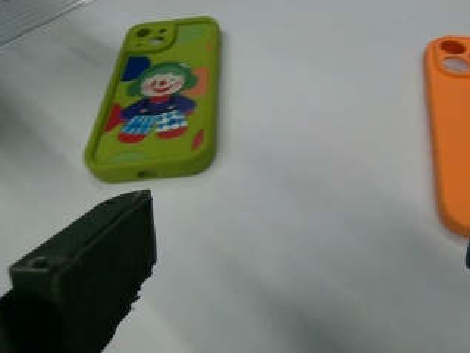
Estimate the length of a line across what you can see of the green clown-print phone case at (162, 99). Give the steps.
Actual size ≈ 7.6 cm
Opposite edges: (105, 97), (217, 102)
Apparent size = √((217 − 105)² + (102 − 97)²) = 112 px
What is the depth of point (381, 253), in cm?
14.9
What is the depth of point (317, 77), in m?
0.227
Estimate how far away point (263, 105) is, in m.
0.214
